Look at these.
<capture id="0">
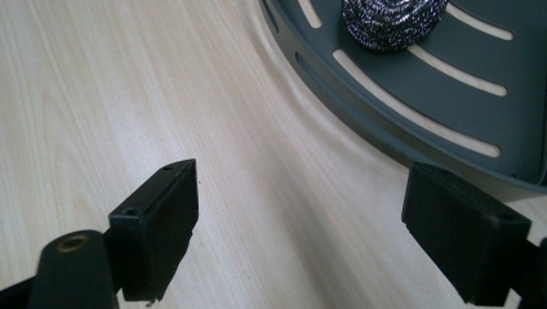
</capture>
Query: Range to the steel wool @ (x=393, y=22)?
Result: Approximately 6.2 in.
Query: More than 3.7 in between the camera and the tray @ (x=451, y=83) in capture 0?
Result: Yes.
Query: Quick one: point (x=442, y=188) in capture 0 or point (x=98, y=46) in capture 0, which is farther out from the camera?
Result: Point (x=98, y=46) in capture 0.
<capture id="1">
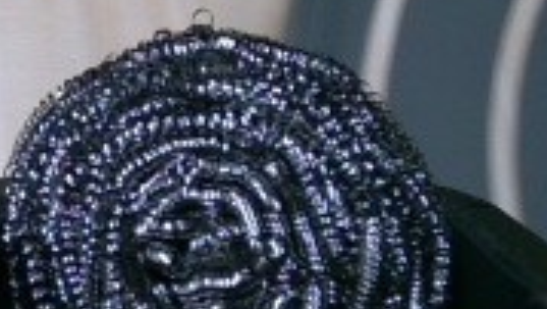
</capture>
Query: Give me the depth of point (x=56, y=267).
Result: Approximately 2.6 in.
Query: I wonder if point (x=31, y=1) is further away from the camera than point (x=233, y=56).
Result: Yes.
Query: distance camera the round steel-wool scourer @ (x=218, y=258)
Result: Approximately 2.5 in.
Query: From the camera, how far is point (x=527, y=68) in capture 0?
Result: Approximately 6.9 in.
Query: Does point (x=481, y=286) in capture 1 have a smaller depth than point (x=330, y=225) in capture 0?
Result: Yes.
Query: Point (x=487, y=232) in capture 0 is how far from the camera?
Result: Approximately 2.5 in.
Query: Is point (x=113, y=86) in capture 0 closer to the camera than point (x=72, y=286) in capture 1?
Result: No.
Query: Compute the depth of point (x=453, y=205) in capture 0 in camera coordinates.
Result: Approximately 2.9 in.
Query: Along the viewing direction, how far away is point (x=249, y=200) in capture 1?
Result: Approximately 2.6 in.
